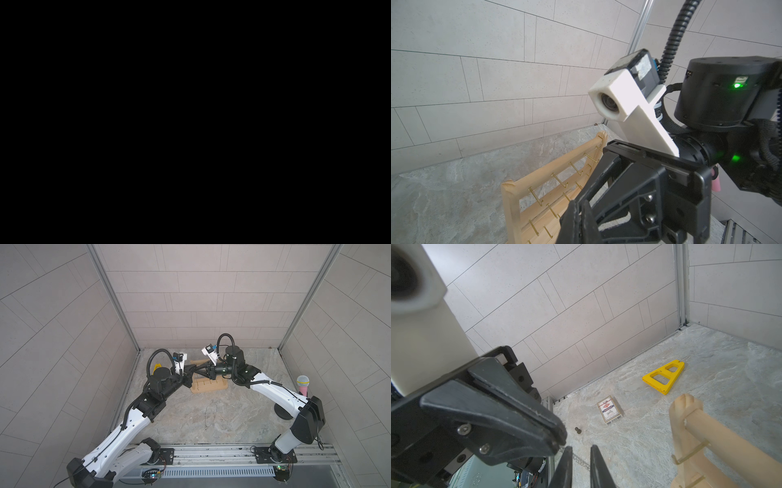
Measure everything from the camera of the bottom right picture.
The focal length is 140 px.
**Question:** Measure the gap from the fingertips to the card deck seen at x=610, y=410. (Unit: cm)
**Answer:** 40.1 centimeters.

